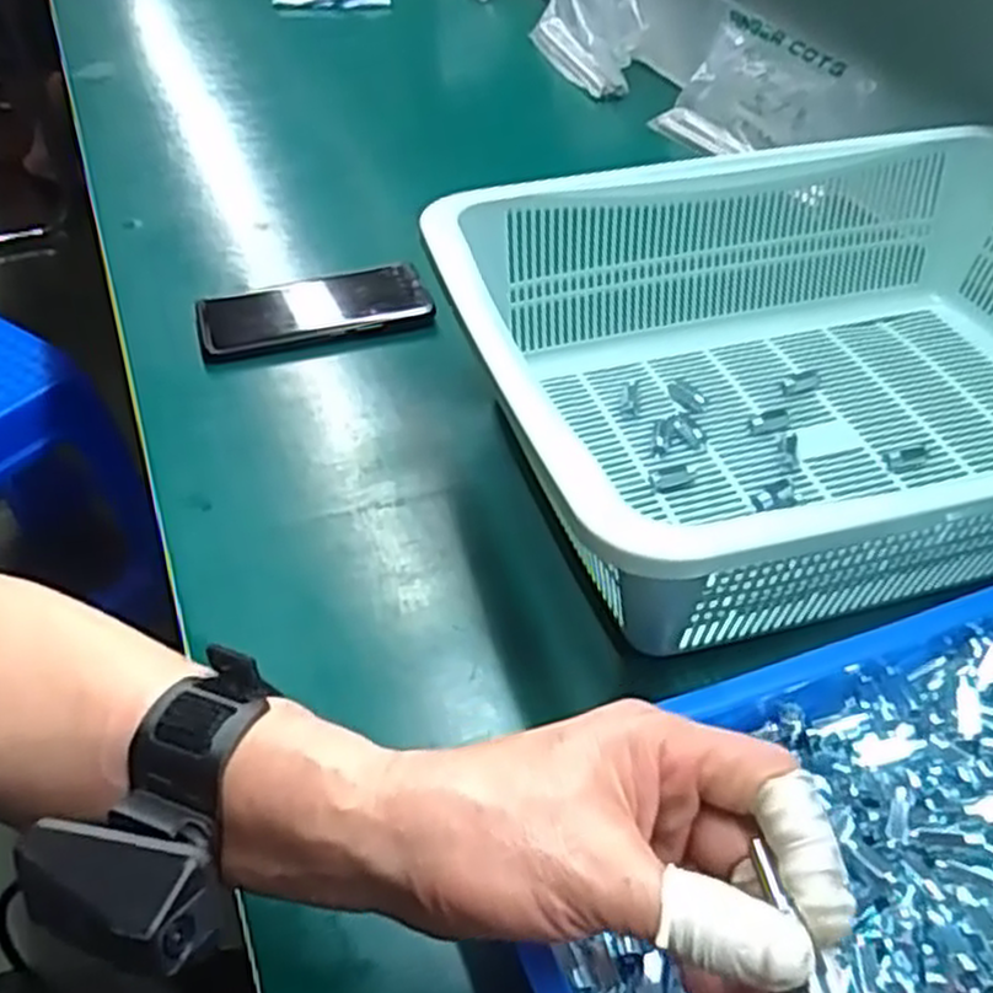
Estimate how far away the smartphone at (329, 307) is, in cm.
69.0
